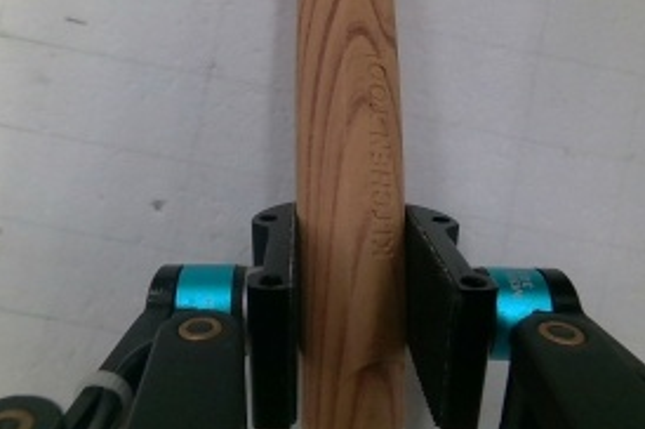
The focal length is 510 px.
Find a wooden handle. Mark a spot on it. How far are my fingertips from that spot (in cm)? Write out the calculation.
Where the fingertips would meet: pixel (345, 258), depth ≈ 11.4 cm
Wooden handle: pixel (351, 194), depth ≈ 8.3 cm
Forward = object depth − fingertip depth = 8.3 − 11.4 = -3.1 cm
Right of the fingertips ≈ -0.1 cm
Down from the fingertips ≈ -1.2 cm
Distance = √(forward² + right² + down²) = √((-3.1)² + (-0.1)² + (-1.2)²) = 3.3 cm
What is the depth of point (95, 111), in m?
0.111
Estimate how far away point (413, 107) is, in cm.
11.2
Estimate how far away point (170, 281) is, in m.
0.077
